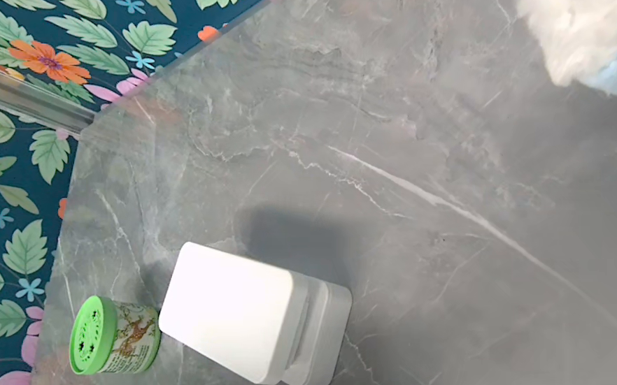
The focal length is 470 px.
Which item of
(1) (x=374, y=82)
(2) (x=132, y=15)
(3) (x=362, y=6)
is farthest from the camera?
(2) (x=132, y=15)

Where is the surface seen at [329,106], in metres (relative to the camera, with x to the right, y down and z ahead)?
(0.022, -0.064, 0.405)

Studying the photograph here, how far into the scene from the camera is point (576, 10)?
0.462 feet

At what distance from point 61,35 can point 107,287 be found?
298mm

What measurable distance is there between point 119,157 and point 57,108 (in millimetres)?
205

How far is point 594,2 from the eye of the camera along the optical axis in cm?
13.7

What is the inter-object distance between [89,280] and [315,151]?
40.8 centimetres

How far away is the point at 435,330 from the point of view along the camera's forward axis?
0.855 feet

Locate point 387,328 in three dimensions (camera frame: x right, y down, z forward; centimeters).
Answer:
(5.1, 8.0, 28.8)

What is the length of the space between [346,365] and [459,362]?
0.086m

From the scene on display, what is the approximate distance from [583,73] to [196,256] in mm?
296

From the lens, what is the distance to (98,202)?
0.717 m

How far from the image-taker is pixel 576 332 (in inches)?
7.87

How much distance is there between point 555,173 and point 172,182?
437 mm

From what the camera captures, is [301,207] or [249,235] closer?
[301,207]

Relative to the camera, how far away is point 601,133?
0.223 m

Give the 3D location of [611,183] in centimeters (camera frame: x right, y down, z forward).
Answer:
(15.0, -0.6, 21.1)

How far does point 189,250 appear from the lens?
0.386m

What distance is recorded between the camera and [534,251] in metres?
0.230

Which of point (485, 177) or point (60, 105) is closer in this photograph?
point (485, 177)

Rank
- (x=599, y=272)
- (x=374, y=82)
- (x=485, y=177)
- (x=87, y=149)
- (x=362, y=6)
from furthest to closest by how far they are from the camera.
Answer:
(x=87, y=149) → (x=362, y=6) → (x=374, y=82) → (x=485, y=177) → (x=599, y=272)

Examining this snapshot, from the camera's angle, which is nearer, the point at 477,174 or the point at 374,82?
the point at 477,174

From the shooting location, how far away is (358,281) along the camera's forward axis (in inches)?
12.54
